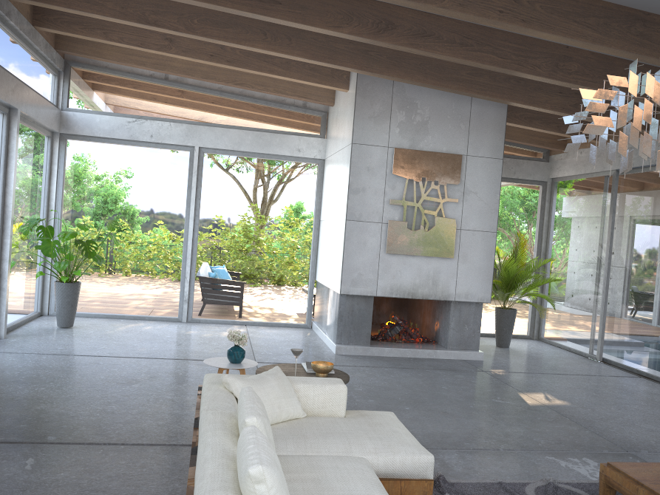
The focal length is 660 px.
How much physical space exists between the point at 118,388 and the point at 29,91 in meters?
4.22

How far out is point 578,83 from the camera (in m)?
6.83

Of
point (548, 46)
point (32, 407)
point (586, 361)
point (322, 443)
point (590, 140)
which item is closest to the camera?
point (590, 140)

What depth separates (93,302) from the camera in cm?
987

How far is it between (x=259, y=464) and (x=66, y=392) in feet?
12.6

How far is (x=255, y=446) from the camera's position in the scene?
2.62m

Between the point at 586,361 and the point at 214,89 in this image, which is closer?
the point at 586,361

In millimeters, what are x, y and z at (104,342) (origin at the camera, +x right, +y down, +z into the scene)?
(-2725, 1150, 7977)

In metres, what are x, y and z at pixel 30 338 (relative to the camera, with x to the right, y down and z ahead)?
(-3.56, 1.09, 7.87)

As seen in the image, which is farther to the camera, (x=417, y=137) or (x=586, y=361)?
(x=586, y=361)

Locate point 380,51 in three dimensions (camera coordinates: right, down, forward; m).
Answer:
(0.60, -2.29, 7.66)

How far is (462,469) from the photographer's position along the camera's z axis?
14.5 ft

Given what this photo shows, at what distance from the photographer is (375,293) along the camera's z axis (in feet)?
27.5

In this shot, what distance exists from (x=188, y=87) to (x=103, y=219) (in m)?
2.36

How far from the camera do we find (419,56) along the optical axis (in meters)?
7.74

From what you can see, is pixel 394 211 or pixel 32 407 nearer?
pixel 32 407

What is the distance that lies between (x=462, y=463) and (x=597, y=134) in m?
2.65

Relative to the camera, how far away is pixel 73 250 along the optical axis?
9.10 m

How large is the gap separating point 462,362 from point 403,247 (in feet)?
5.48

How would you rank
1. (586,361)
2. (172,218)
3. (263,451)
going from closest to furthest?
(263,451), (586,361), (172,218)

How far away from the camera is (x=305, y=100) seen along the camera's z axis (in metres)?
9.77

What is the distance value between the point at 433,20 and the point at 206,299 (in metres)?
5.58

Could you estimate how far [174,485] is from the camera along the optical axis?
3826mm
